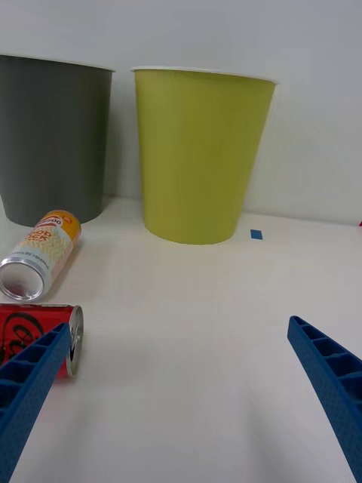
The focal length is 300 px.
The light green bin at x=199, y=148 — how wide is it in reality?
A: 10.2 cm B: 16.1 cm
B
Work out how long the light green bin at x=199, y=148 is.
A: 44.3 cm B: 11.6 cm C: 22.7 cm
C
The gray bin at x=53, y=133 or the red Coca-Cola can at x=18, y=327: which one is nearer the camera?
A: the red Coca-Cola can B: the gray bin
A
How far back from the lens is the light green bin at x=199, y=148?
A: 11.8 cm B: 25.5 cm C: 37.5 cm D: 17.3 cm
C
